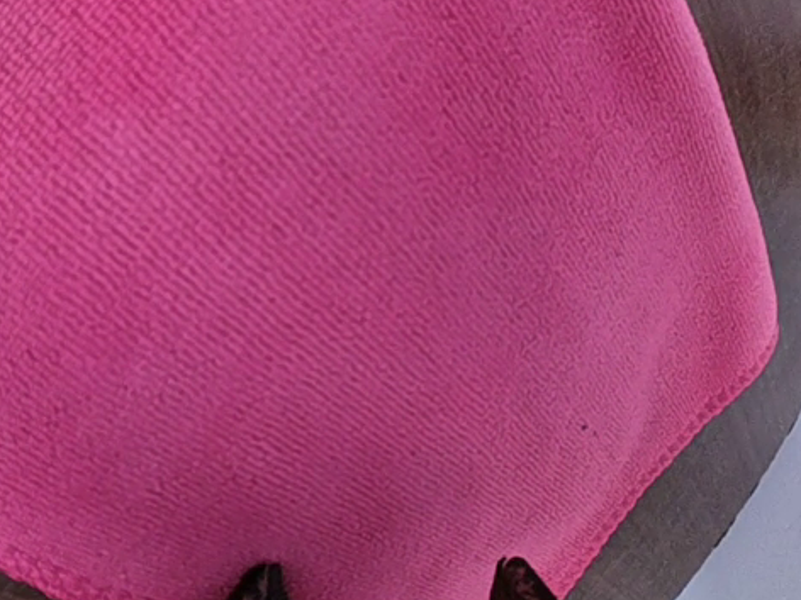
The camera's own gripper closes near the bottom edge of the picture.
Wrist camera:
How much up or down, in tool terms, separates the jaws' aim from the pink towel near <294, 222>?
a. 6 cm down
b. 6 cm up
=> b.
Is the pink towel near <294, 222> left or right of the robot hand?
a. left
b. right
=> a.
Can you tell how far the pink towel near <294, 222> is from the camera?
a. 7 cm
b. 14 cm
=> a.
